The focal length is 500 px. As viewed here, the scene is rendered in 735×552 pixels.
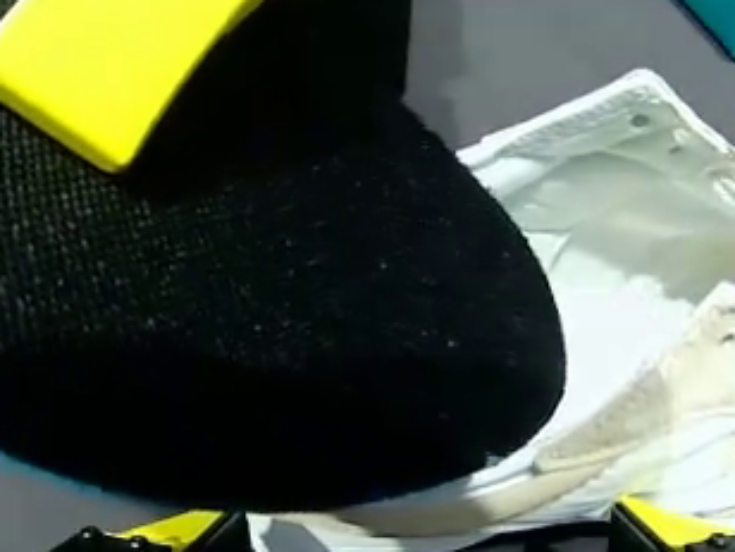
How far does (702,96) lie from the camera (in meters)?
0.267

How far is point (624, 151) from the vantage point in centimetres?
10.5

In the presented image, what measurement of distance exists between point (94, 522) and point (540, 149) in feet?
0.669

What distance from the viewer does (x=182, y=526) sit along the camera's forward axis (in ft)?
0.311

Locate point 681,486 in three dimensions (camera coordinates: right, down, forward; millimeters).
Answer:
(79, 52, 102)

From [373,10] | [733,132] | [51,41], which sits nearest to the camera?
[51,41]

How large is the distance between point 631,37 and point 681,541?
0.349 m

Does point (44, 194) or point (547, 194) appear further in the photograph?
point (547, 194)

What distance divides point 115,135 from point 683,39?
410 mm

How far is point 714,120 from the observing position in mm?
254

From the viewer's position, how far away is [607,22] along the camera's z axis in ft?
1.039

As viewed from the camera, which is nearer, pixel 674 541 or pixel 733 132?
pixel 674 541

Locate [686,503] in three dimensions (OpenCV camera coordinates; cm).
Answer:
(8.4, 5.9, 10.5)

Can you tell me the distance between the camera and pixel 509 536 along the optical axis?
5.94 inches

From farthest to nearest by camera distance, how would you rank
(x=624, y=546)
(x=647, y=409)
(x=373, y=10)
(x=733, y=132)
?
1. (x=373, y=10)
2. (x=733, y=132)
3. (x=624, y=546)
4. (x=647, y=409)

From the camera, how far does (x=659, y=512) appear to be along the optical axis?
91 millimetres

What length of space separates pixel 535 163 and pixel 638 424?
0.064 m

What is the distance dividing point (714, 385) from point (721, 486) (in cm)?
5.6

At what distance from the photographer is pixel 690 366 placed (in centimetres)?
7.2

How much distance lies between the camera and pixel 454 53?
0.296 metres

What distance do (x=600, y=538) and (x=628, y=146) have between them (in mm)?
131

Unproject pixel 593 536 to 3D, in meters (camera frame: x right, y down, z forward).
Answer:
(0.077, 0.090, 0.146)

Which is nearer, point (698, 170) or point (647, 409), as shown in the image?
point (647, 409)
